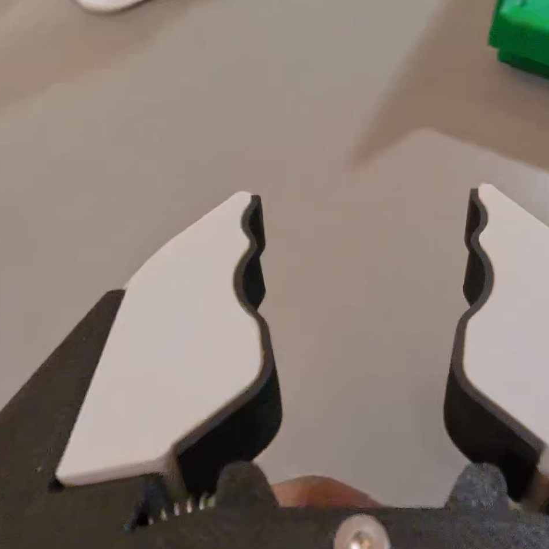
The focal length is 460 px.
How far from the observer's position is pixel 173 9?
1.195ft

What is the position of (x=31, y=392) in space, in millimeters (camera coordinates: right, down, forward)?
(-35, 17, 82)

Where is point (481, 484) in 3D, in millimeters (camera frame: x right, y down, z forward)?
(27, 26, 57)

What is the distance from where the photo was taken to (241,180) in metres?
0.299

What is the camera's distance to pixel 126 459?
70 millimetres

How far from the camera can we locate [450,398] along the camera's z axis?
0.074m

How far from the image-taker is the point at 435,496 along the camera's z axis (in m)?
0.218

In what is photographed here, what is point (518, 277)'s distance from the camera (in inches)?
3.37

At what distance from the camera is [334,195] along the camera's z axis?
283 mm

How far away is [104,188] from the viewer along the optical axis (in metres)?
0.313

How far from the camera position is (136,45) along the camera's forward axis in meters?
0.355
